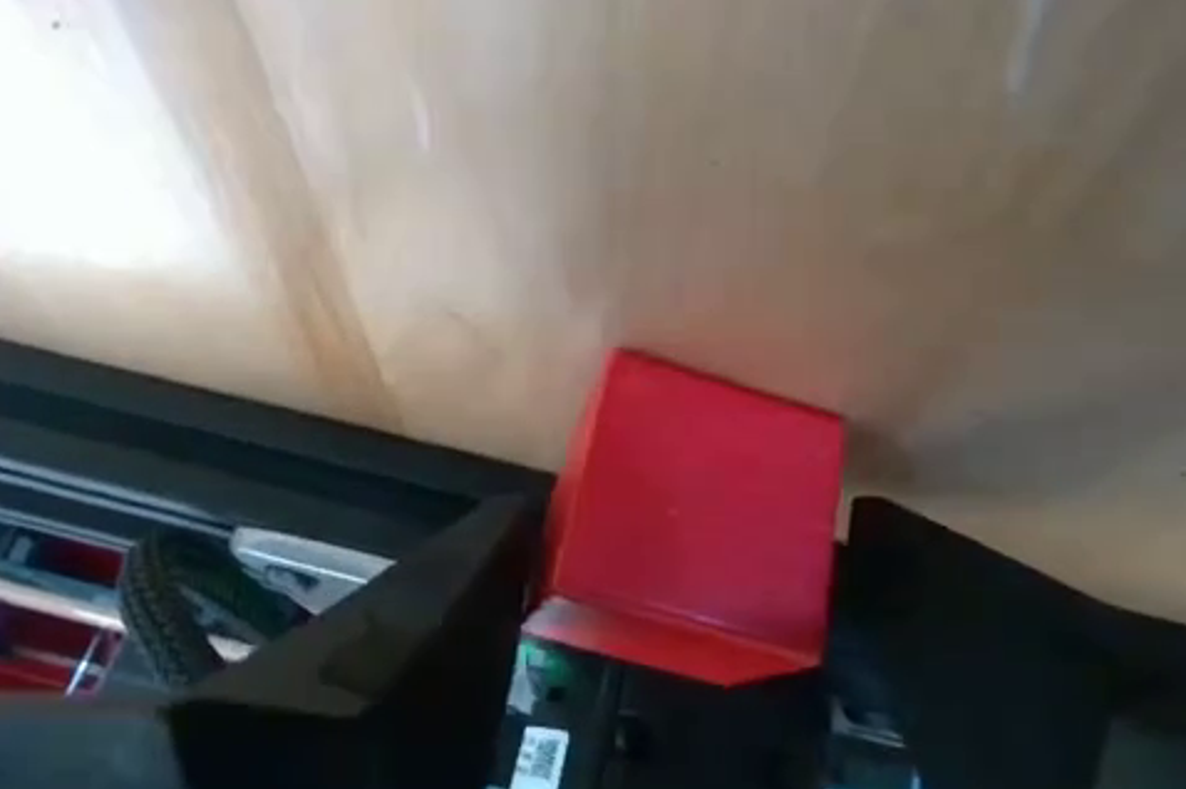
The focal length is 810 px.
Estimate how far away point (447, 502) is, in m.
0.132
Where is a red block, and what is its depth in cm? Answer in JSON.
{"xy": [691, 524], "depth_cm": 8.6}
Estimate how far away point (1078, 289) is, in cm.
6.8
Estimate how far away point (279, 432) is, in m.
0.134
